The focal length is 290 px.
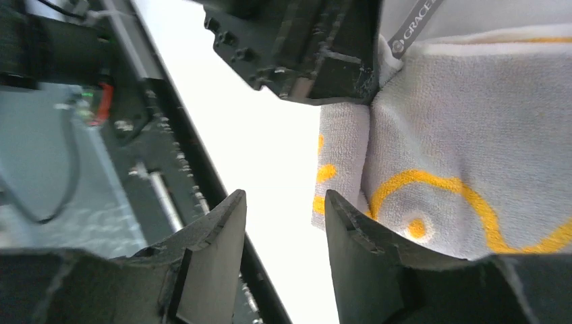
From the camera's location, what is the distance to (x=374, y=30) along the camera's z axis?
0.483 ft

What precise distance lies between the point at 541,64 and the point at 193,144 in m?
0.267

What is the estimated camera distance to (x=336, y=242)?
112 millimetres

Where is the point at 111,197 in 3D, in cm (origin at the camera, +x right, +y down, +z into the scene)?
(-22.6, 4.5, 36.9)

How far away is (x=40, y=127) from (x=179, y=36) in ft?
1.117

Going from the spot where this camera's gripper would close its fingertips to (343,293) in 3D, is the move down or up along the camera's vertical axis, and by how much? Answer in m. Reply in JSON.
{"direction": "down", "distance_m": 0.029}

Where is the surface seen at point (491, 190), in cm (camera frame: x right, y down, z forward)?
(11.2, 1.6, 15.8)

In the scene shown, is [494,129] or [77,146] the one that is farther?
[77,146]

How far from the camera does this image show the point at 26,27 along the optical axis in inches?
9.89

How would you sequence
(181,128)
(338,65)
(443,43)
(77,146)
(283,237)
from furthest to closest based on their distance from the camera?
(77,146) → (181,128) → (283,237) → (443,43) → (338,65)

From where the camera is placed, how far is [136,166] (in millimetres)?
330

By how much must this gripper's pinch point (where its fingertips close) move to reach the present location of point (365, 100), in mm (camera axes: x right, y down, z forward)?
(50, -56, 34)

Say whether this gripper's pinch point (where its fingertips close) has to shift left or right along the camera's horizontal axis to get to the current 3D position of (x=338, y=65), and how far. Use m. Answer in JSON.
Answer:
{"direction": "right", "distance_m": 0.027}

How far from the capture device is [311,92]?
13.8cm

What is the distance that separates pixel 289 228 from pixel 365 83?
0.135 m

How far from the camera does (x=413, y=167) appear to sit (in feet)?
0.597

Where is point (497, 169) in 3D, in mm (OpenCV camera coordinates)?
(112, 4, 155)

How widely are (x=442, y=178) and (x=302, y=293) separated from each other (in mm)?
153

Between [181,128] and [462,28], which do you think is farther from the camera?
[181,128]

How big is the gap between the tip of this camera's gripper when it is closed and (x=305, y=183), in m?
0.083

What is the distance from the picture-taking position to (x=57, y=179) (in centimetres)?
44.7

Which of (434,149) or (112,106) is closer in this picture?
(434,149)

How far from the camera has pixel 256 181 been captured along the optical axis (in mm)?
256

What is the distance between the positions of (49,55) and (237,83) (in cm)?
18.4

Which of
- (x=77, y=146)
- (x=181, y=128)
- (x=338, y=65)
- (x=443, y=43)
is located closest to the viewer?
(x=338, y=65)

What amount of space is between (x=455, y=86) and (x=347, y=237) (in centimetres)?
12.5

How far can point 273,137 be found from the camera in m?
0.239
